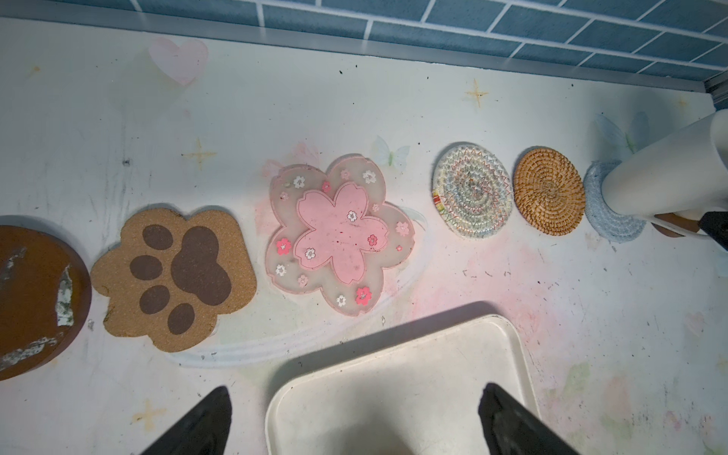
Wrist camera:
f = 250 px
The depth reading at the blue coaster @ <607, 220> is 13.5 inches.
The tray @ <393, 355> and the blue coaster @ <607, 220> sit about 13.4 inches from each other.
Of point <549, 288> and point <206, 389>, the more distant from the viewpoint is point <549, 288>.
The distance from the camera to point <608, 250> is 13.6 inches.
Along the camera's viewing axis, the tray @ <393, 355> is 10.2 inches out.
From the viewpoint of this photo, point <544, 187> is 12.9 inches away.
